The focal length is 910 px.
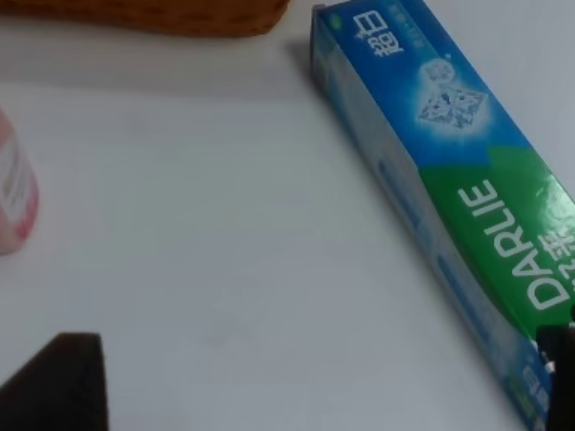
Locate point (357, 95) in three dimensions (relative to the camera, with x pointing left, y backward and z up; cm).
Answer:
(-3.4, -44.5, 5.9)

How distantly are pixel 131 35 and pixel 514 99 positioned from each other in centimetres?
21.5

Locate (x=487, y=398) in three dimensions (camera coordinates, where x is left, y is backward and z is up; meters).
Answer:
(-0.086, -0.396, -0.079)

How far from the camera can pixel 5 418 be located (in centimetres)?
9.8

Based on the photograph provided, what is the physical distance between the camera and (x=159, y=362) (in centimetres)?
40.2

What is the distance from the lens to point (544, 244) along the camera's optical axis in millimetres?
388

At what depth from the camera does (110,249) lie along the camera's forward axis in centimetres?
43.3

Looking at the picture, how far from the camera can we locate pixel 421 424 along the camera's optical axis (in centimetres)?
38.9

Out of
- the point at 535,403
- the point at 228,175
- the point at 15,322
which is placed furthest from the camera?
the point at 228,175

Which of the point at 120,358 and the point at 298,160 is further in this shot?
the point at 298,160

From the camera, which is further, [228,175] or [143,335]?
[228,175]

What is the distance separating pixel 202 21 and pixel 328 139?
0.320 feet

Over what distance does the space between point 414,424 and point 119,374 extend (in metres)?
0.127

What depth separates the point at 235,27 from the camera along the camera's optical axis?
1.636 ft

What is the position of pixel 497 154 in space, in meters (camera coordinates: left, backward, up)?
(-0.096, -0.413, 0.028)

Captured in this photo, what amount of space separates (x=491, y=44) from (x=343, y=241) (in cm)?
16.0

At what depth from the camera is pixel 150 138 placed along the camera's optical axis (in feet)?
1.542

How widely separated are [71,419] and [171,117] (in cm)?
37.9

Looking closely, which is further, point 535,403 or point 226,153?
point 226,153

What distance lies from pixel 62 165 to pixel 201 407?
147 mm

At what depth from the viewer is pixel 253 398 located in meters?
0.394

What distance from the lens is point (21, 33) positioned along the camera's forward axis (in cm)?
50.8

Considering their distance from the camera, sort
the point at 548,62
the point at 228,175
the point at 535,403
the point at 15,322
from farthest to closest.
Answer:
1. the point at 548,62
2. the point at 228,175
3. the point at 15,322
4. the point at 535,403
